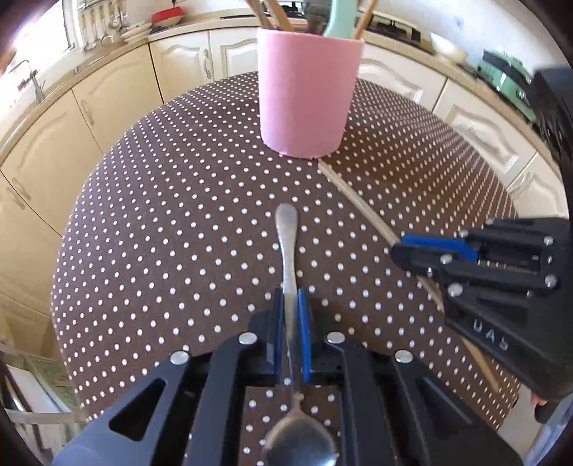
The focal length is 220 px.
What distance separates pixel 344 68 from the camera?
0.307 ft

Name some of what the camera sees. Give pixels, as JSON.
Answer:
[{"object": "pink cup", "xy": [309, 93]}]

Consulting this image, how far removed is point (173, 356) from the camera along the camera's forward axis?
0.064 metres

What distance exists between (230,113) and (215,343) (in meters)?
0.219

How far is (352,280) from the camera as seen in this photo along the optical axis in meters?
0.128

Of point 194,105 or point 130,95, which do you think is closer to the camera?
point 194,105

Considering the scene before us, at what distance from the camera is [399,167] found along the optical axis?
179mm

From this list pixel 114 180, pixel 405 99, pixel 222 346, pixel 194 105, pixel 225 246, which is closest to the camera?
pixel 222 346

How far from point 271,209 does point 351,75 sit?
103 mm

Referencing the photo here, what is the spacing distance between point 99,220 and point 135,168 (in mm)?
61

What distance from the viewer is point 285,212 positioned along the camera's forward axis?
0.145m

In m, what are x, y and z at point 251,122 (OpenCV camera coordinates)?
(-0.037, -0.118, 0.197)

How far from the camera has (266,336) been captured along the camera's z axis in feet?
0.270

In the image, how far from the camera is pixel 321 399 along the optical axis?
0.093 meters

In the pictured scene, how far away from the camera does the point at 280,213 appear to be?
14.5cm

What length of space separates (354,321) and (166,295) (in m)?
0.111

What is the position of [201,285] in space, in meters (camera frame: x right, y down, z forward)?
(-0.051, 0.027, 0.120)

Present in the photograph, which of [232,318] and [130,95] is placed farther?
[130,95]
